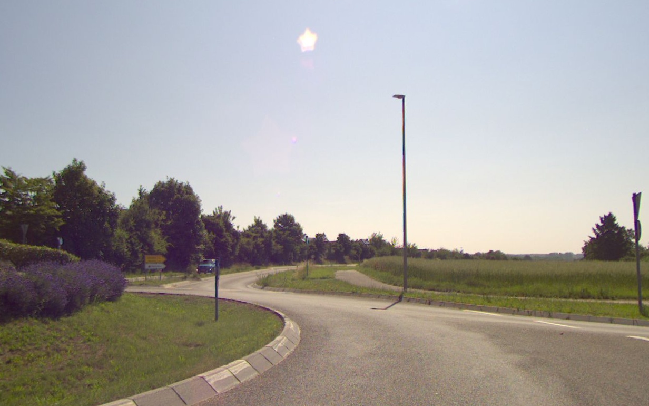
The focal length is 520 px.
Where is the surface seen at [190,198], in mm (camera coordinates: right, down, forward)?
(-15737, -546, 59685)

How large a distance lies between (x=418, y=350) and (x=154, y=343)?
13.7ft

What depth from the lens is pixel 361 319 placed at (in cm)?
1194

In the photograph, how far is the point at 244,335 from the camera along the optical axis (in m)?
9.07

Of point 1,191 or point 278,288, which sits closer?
point 278,288

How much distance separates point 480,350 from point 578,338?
313 cm

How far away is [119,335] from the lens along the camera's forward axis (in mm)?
7852

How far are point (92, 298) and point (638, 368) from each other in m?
8.77

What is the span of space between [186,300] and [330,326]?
7.07 metres

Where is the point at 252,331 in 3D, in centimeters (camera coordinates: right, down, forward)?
(-131, 224, 915)

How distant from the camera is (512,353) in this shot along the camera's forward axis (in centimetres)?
801

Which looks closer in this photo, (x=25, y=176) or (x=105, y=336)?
(x=105, y=336)

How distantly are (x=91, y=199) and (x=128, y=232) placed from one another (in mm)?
8820

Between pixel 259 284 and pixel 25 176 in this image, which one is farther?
pixel 25 176

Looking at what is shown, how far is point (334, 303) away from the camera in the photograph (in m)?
16.4

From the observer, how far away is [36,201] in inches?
1396

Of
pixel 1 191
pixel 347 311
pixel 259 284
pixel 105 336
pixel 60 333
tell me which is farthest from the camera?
pixel 1 191

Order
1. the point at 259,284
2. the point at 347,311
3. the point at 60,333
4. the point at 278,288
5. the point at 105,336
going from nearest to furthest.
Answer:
the point at 60,333 → the point at 105,336 → the point at 347,311 → the point at 278,288 → the point at 259,284

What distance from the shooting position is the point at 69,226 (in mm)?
38655

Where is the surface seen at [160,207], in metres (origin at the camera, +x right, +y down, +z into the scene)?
(-19.10, 0.41, 58.60)

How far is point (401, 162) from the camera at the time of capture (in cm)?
2285

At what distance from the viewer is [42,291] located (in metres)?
7.64

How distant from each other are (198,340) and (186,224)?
52.4 meters
